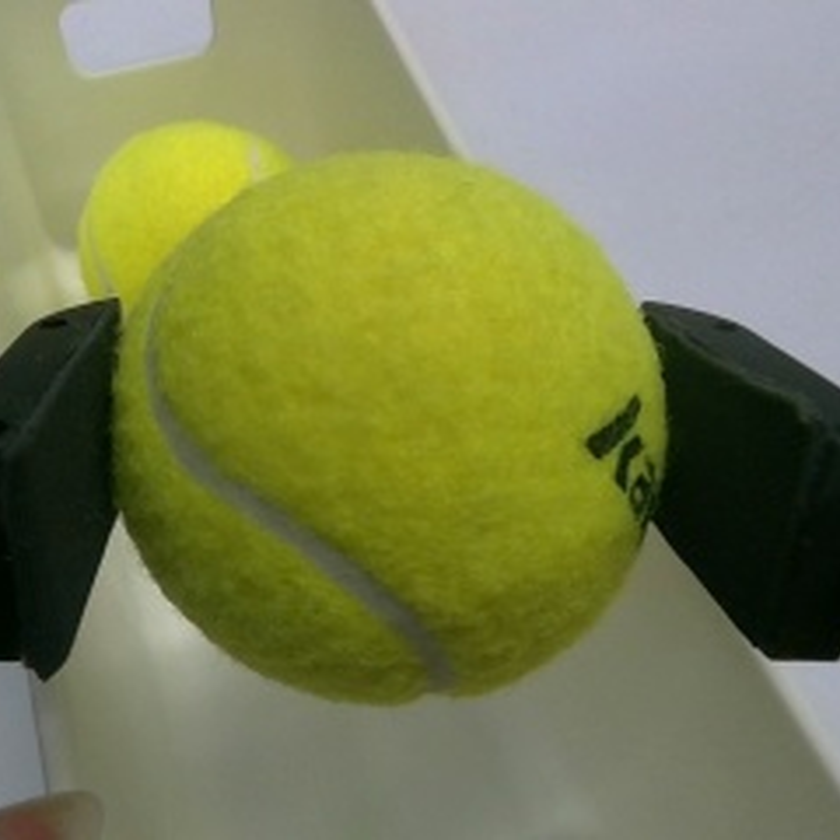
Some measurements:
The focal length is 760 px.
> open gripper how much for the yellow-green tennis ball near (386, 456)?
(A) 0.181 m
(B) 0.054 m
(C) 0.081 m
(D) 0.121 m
B
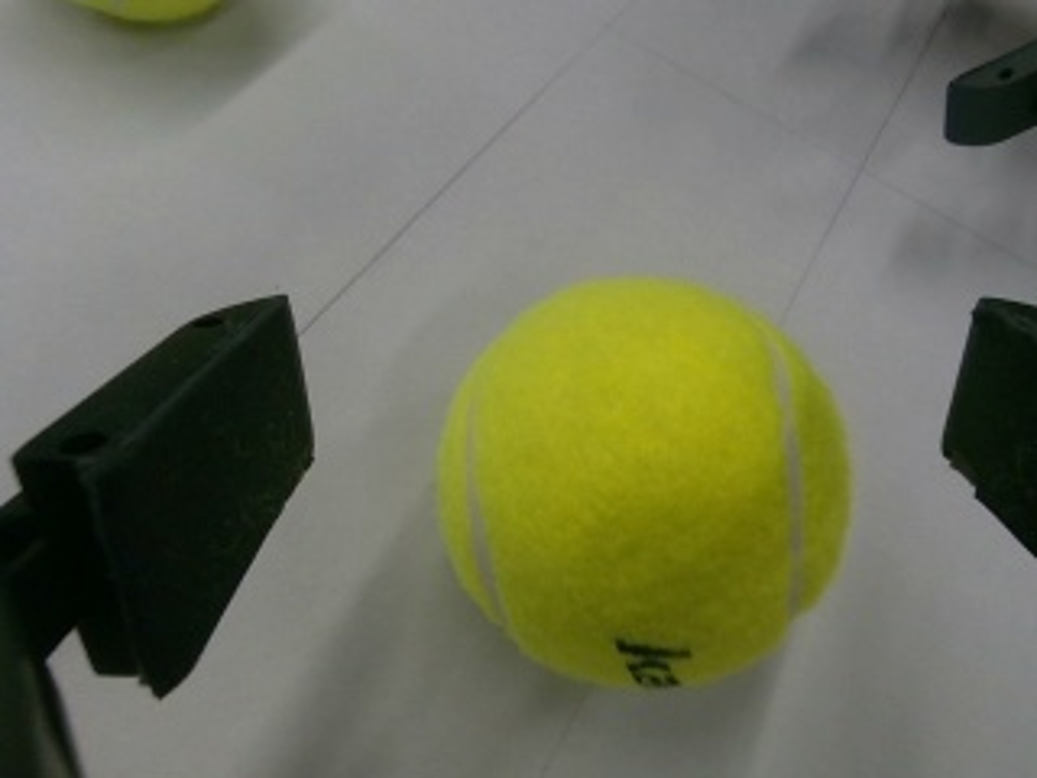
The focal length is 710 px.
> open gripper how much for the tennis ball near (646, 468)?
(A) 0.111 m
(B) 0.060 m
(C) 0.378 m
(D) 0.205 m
B
